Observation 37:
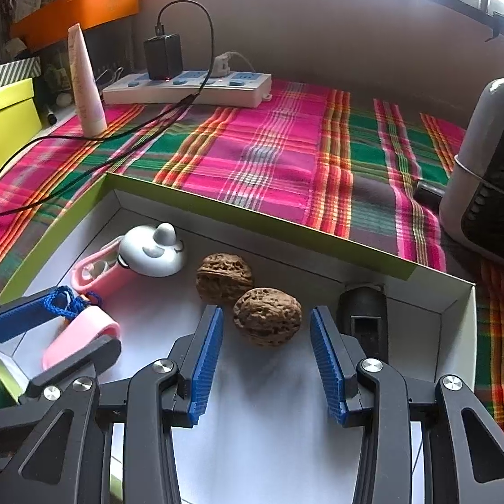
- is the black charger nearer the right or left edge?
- left
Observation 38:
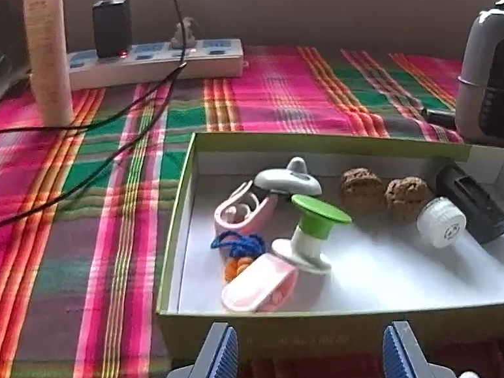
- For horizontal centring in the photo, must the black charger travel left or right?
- left
